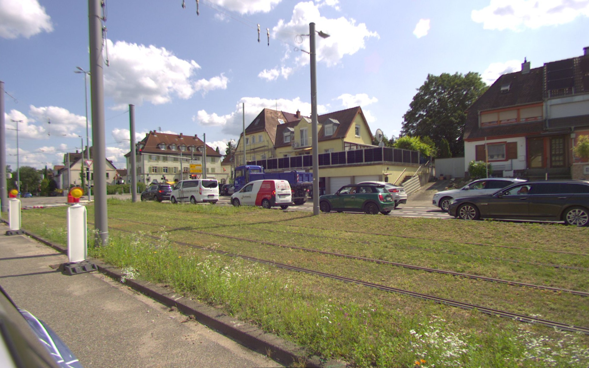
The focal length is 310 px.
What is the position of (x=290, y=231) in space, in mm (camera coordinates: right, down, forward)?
(29, 1633, 10576)

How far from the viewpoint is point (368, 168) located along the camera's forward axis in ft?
86.4

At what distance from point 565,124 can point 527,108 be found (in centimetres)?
293

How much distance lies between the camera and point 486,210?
10.8 meters

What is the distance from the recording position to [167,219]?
1590 centimetres

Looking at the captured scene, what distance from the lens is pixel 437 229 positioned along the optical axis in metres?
9.62

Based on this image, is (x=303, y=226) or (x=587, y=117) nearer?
(x=303, y=226)

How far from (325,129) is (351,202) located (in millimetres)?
23135

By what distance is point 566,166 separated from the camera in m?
22.6

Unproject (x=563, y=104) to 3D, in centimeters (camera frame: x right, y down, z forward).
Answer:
(2056, -573, 2304)

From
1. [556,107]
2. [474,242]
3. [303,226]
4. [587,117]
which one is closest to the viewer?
[474,242]

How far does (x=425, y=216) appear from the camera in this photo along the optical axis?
13170 millimetres

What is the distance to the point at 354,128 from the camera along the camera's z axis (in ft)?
117

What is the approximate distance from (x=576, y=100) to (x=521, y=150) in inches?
183

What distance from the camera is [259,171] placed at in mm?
27233

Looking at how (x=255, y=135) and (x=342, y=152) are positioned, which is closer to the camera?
(x=342, y=152)

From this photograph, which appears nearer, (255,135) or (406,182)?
(406,182)

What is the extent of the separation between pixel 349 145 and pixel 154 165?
200 ft

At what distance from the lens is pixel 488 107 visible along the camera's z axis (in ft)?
89.6

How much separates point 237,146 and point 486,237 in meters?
42.6

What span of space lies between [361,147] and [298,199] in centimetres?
1365

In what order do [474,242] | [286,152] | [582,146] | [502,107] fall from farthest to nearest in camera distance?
[286,152] → [502,107] → [582,146] → [474,242]

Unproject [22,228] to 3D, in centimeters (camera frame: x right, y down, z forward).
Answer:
(-1034, 172, 1182)
